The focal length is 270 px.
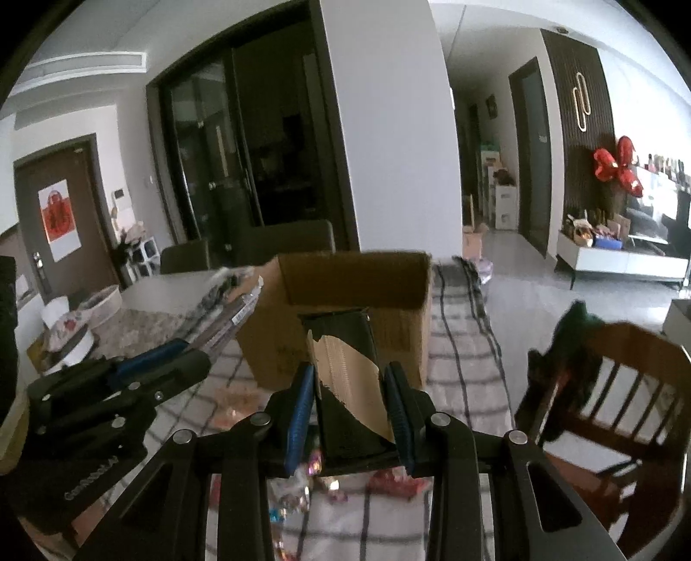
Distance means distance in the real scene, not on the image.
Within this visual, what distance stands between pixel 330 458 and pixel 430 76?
4.991 ft

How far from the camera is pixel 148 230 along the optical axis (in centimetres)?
183.4

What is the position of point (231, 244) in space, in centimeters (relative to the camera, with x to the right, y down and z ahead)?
(-92.2, -41.6, 190.8)

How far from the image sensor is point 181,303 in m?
0.69

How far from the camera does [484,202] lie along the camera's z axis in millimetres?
3246

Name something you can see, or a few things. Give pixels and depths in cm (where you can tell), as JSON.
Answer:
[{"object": "wooden chair", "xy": [604, 389]}, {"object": "black-and-tan snack pack", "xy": [350, 383], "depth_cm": 10.9}]

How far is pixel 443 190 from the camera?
126.5 centimetres

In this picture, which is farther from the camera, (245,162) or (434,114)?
(245,162)

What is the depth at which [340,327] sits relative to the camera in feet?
0.43

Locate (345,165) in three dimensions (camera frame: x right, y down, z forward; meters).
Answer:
(-0.021, -0.710, 1.308)

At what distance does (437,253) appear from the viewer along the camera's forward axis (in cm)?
145.2

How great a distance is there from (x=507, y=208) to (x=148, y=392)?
3687 mm

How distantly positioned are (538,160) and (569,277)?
142.1 cm

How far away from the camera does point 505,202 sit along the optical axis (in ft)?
9.30

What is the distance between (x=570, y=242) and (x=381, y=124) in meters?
1.70

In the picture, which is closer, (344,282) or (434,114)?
(344,282)

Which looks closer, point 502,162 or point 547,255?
point 547,255

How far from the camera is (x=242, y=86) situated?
125.8 cm
